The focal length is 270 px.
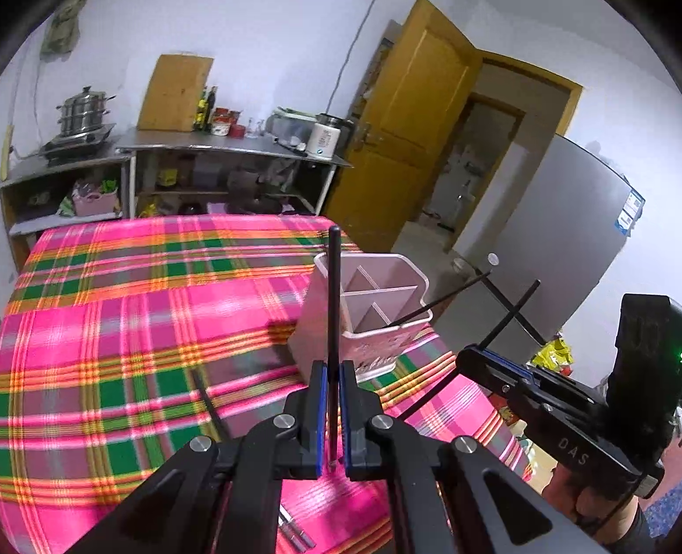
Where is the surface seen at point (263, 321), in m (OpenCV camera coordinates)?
(-0.111, 0.063, 0.371)

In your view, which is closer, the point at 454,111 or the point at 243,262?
the point at 243,262

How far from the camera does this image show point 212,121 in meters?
1.18

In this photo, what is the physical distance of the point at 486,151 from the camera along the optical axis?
297.1 cm

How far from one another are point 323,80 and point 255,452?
1873mm

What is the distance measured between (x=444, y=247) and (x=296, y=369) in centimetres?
324.2

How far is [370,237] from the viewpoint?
2096 millimetres

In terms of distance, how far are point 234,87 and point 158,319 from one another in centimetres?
146.5

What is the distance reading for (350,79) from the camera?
146.5 cm

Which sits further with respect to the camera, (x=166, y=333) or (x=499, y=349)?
(x=499, y=349)

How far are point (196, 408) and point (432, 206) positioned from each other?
152.12 inches

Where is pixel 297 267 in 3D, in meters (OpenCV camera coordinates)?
(-0.082, -0.018, 0.506)

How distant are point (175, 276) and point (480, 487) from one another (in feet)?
1.46

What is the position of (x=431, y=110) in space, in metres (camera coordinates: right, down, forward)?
(0.614, -1.150, 1.514)

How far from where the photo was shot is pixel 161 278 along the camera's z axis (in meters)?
0.36

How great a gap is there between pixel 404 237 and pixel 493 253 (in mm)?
1870

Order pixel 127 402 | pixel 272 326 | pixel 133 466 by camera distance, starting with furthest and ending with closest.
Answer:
1. pixel 272 326
2. pixel 127 402
3. pixel 133 466

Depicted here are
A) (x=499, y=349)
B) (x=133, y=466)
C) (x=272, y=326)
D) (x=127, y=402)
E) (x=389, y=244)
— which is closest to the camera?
(x=133, y=466)

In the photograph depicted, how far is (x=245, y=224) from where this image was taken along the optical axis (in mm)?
577

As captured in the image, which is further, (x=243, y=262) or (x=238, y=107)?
(x=238, y=107)

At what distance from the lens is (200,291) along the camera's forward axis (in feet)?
1.21

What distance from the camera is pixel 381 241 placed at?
7.298 feet

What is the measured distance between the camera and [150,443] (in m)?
0.18
